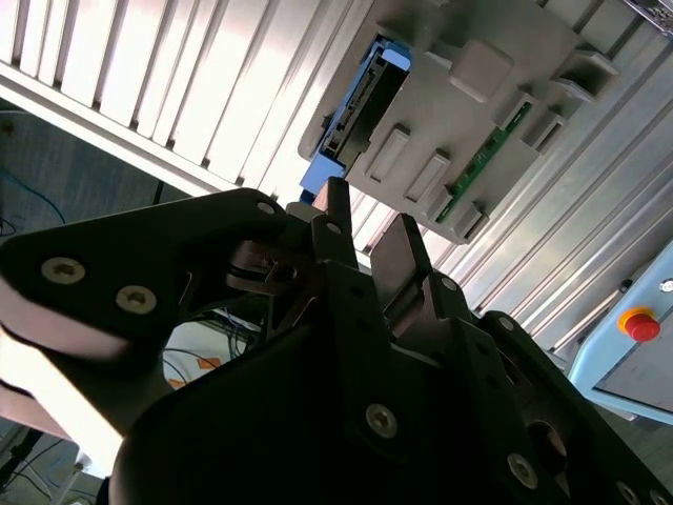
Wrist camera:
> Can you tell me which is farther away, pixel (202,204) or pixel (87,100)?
Pixel (87,100) sits farther back.
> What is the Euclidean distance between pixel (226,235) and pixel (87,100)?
That's roughly 0.414 meters.
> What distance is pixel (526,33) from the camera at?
0.353 meters from the camera.
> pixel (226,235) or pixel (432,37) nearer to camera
Pixel (226,235) is nearer.
